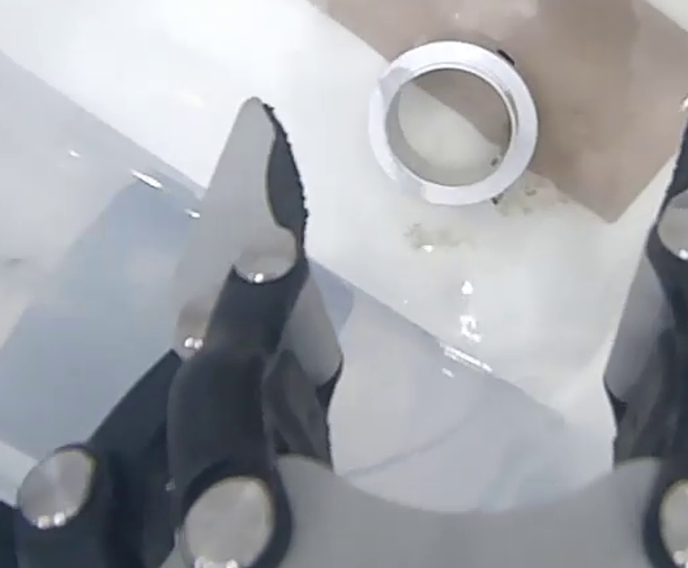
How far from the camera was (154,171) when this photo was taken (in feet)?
0.716

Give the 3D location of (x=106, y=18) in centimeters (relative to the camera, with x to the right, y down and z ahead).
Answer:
(-7.4, -8.0, 19.6)

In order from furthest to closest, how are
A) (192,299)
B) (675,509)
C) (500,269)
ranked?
(500,269), (192,299), (675,509)

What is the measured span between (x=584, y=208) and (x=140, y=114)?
14.5 centimetres

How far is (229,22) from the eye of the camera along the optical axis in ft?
0.611

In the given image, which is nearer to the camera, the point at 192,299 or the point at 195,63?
the point at 192,299

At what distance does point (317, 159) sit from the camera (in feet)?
0.663

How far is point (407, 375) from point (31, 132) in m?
0.145

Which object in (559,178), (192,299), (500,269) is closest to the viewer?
(192,299)

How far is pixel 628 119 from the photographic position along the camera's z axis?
17.0 cm

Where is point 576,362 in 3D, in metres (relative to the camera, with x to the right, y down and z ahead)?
(0.079, 0.028, 0.217)

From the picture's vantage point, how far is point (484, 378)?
0.226 metres

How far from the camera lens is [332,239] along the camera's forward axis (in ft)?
0.706

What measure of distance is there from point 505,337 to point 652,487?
15.7cm

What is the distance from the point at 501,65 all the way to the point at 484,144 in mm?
26

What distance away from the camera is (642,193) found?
18.0 cm

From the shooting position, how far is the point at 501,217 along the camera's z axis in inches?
7.73

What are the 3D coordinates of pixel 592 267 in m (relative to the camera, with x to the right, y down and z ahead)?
(0.079, -0.003, 0.197)

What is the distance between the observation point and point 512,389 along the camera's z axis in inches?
8.92

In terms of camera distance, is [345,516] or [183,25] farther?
[183,25]

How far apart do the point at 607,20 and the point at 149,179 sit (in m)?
0.155

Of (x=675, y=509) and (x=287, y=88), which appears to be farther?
(x=287, y=88)

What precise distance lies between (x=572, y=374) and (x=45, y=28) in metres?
0.207
